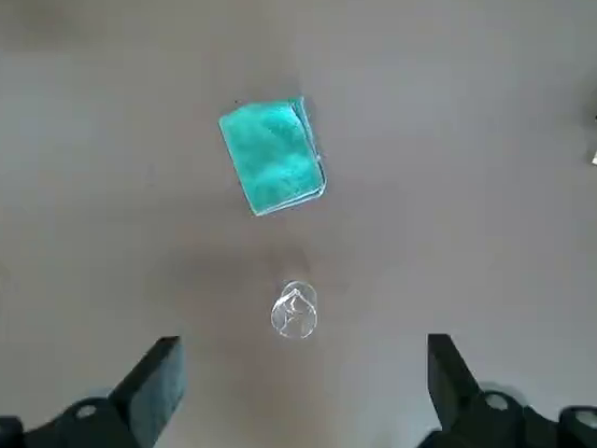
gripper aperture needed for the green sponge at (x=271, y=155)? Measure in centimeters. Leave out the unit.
11.8

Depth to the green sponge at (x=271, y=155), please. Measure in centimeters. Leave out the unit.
57.4

